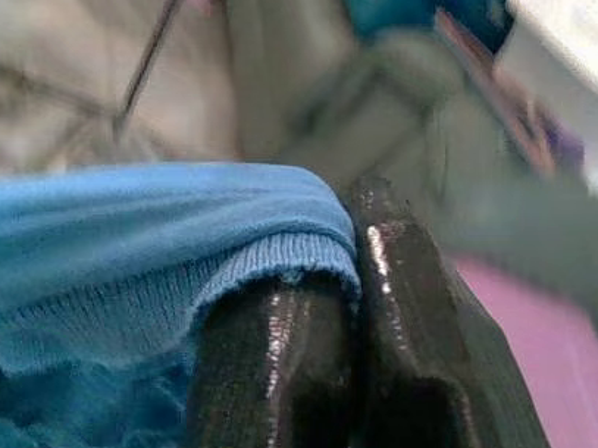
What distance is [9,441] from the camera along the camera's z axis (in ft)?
0.43

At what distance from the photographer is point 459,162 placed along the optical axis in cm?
80.4

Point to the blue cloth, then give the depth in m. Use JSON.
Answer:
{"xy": [31, 278], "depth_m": 0.081}

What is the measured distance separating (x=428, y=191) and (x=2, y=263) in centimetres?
78.3

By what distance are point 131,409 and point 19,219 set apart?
52 millimetres

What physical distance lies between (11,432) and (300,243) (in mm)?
95

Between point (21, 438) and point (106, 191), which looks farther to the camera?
point (21, 438)

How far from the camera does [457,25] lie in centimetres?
98.5

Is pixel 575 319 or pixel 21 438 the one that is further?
pixel 575 319

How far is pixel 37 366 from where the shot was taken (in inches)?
3.60

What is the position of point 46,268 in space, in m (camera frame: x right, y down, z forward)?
(-0.034, 0.006, 0.081)

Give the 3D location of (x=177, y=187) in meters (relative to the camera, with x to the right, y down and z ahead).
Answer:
(-0.017, -0.005, 0.083)

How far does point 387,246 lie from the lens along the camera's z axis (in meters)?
0.07

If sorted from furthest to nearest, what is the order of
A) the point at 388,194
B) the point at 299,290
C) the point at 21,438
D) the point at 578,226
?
the point at 578,226 → the point at 21,438 → the point at 388,194 → the point at 299,290

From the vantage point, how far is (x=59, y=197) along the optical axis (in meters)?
0.08

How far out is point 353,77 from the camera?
3.432 ft

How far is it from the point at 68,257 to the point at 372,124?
37.24 inches

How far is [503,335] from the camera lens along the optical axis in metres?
0.07
